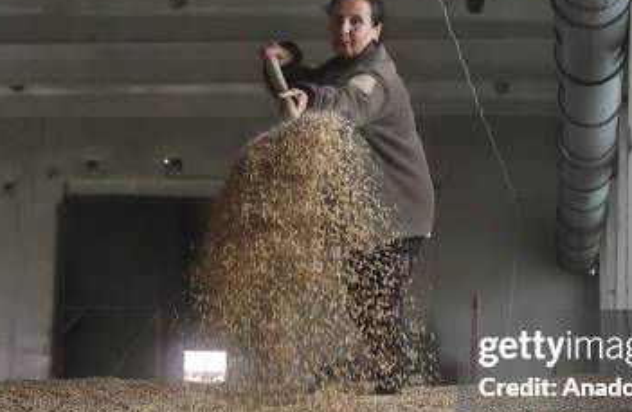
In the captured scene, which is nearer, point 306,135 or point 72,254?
point 306,135

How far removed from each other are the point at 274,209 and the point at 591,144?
160 inches

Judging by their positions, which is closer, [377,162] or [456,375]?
[377,162]

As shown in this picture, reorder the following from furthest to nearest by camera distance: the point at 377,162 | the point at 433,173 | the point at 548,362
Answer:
the point at 433,173 → the point at 377,162 → the point at 548,362

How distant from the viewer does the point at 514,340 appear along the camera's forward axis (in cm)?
288

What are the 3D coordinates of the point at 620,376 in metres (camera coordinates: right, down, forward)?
(0.83, 0.47, 3.19)

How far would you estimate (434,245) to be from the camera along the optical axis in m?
10.8

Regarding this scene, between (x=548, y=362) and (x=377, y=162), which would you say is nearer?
(x=548, y=362)

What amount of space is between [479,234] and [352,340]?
24.9 feet

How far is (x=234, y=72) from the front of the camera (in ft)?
31.8

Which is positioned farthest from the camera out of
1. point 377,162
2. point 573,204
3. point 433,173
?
point 433,173

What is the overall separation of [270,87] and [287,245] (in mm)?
539

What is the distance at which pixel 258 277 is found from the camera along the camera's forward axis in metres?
3.23

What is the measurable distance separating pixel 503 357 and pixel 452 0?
5235 mm

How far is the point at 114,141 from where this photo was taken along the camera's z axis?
11.7 m

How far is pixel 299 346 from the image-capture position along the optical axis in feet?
10.7

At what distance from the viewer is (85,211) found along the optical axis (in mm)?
11733

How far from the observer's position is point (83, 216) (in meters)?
11.7

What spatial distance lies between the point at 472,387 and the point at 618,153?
482 centimetres

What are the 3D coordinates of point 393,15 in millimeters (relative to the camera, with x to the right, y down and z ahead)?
(531, -1307, 8150)

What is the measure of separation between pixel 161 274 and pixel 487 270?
10.2 feet

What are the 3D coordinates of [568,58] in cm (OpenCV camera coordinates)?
(123, -72, 578)

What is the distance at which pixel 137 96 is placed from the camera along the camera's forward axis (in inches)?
433
